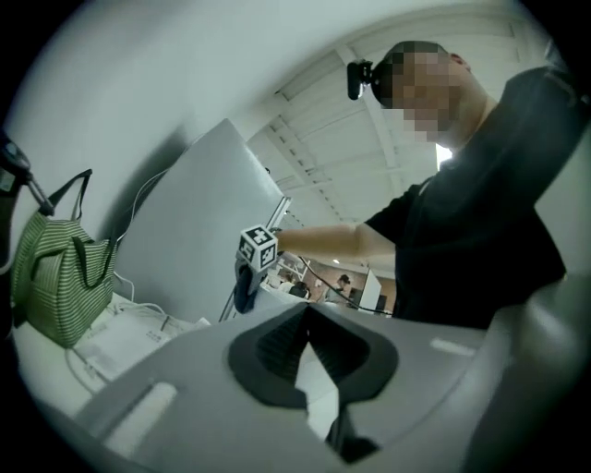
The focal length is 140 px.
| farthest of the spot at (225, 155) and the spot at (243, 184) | spot at (243, 184) |
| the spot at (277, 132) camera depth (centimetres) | 178 |
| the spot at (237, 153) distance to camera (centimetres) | 48 |
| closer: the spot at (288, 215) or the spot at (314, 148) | spot at (314, 148) |
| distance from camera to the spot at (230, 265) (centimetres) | 55 |
